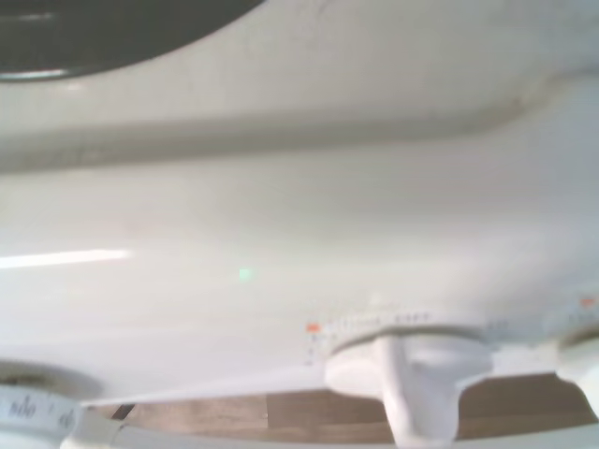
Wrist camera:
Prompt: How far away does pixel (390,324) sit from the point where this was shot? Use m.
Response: Somewhere near 0.148 m.

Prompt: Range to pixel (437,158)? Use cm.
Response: Maybe 11.4 cm.

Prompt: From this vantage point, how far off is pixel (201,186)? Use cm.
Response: Looks like 11.4 cm.

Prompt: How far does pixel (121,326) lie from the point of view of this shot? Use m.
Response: Roughly 0.139 m.

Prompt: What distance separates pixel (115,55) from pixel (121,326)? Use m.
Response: The distance is about 0.064 m.

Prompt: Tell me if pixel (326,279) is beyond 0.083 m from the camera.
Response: Yes.

